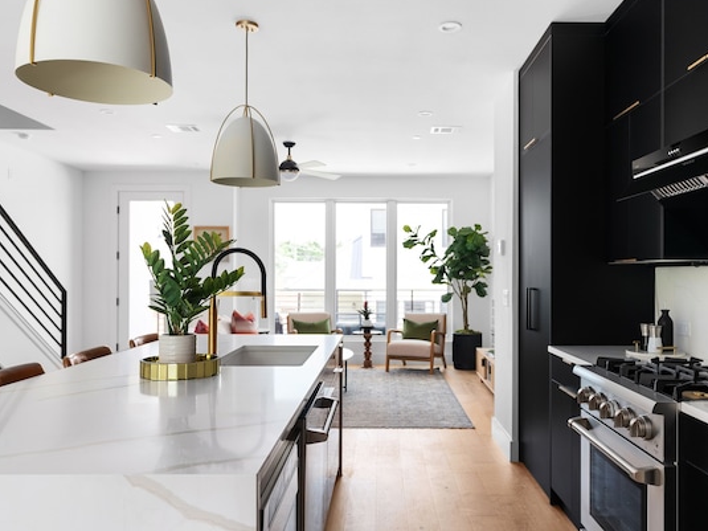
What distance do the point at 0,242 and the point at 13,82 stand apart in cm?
209

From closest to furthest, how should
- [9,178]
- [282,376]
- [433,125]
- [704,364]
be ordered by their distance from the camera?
[282,376] → [704,364] → [433,125] → [9,178]

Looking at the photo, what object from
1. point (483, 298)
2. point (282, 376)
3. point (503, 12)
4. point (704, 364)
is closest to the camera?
point (282, 376)

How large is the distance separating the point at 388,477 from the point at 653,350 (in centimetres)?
179

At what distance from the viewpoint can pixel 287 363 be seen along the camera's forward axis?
10.6 feet

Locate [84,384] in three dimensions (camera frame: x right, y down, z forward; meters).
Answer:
(-0.90, 0.40, 2.09)

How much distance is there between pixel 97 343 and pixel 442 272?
4.85 meters

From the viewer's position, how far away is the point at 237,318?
751 cm

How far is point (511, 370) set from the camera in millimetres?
4102

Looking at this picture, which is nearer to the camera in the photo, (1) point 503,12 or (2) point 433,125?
(1) point 503,12

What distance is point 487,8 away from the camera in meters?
3.20

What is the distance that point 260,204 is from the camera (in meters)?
8.85

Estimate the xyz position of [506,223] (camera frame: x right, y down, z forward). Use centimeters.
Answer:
(109, -30, 436)

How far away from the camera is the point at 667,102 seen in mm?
2566

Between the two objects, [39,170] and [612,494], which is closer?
[612,494]

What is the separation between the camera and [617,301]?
3.29m

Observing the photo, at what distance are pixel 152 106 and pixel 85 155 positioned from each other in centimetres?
280

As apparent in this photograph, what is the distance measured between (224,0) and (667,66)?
2140mm

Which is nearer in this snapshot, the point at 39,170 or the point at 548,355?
the point at 548,355

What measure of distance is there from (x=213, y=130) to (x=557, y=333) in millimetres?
4067

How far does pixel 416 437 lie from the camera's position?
15.7 ft

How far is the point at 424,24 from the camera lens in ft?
11.2

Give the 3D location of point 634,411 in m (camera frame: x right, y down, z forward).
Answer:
(0.97, 0.50, 2.08)
